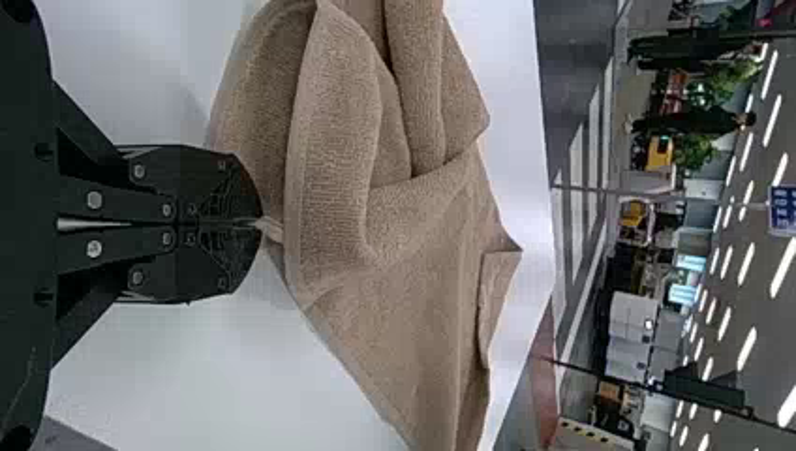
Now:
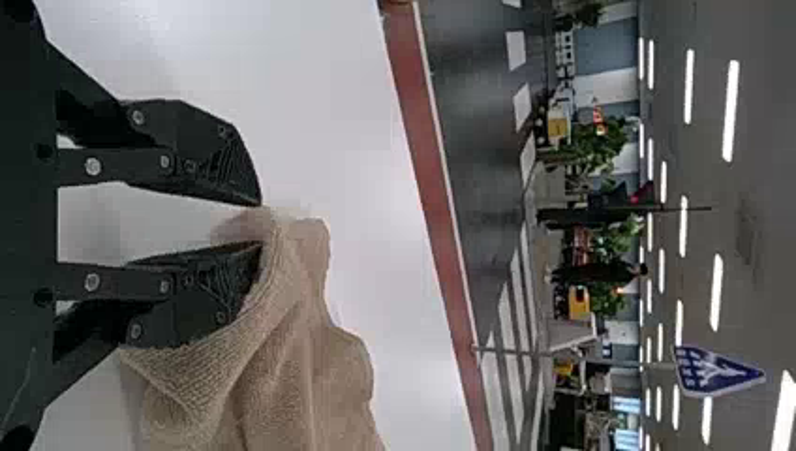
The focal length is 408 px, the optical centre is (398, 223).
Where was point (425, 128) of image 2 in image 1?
out of view
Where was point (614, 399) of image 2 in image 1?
[678, 255]
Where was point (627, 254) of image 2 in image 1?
[731, 103]
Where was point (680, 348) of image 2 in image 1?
[779, 188]
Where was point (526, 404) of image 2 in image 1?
[585, 248]
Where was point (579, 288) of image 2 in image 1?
[663, 139]
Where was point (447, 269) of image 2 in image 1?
hidden
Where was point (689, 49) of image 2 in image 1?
out of view
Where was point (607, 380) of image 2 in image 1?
[675, 236]
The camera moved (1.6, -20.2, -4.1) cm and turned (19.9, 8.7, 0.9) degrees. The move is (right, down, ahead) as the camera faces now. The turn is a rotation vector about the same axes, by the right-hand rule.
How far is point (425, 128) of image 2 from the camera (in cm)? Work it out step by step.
In image 1: out of view, so can't triangulate
Depth ~ 281.4 cm
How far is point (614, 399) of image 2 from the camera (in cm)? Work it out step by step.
In image 1: (678, 255)
Lens distortion: small
With the camera's turn undone = (678, 255) rotated by (-19.9, -8.7, -0.9) degrees = (615, 394)
Shift in y = 394 - 399 = -5 px, too small to triangulate
Depth ~ 865.5 cm
